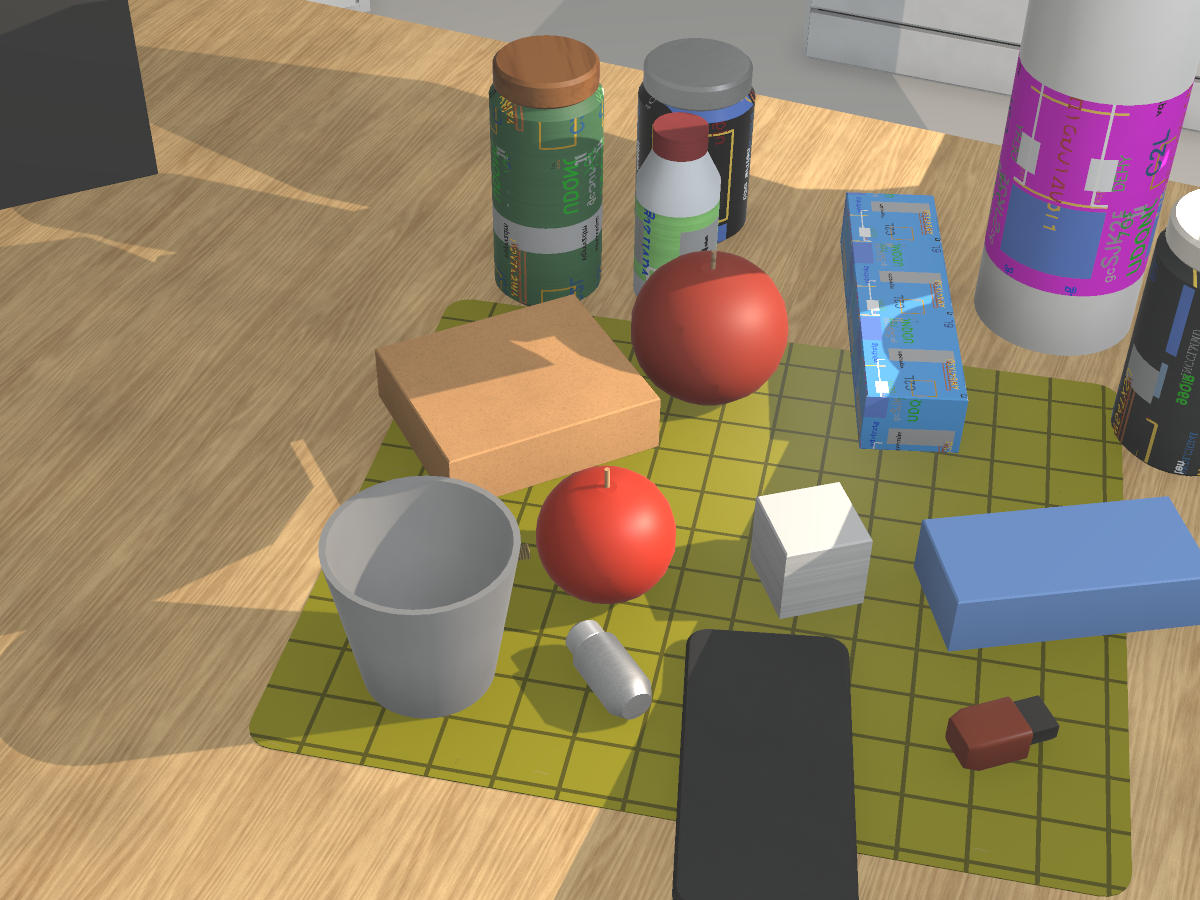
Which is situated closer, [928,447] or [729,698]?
[729,698]

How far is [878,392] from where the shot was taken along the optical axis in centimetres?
87.9

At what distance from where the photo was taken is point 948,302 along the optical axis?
93.8 cm

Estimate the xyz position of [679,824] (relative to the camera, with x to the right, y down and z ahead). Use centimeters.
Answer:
(3.2, 15.1, 70.9)

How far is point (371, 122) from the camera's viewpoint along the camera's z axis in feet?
3.76

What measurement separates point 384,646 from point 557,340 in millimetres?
246

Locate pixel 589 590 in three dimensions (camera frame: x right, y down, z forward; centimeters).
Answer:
(-0.5, 6.3, 78.6)

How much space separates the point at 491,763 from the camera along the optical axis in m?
0.74

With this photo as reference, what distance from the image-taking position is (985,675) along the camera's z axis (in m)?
0.78

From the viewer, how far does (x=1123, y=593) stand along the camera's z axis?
785mm

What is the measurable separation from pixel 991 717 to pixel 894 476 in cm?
17.6

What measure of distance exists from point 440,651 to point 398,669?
0.074ft

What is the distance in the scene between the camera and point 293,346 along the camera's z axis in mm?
962

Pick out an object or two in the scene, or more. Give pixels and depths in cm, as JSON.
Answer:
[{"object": "cube", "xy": [810, 550], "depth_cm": 78.3}, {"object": "plug", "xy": [999, 731], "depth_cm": 73.5}]

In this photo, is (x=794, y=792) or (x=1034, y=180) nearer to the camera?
(x=794, y=792)

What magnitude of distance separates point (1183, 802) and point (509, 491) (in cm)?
34.4

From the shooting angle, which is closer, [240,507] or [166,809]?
[166,809]

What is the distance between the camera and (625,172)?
3.617ft
